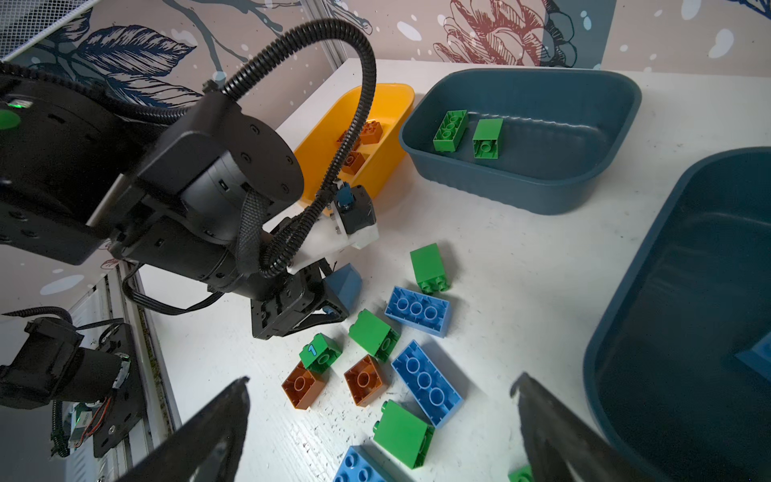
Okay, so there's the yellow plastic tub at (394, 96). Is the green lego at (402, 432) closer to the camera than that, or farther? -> Closer
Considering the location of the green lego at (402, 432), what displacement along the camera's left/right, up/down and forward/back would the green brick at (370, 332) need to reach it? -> Right: 29 mm, down: 59 mm and back: 55 mm
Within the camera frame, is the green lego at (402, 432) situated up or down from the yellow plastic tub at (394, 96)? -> Down
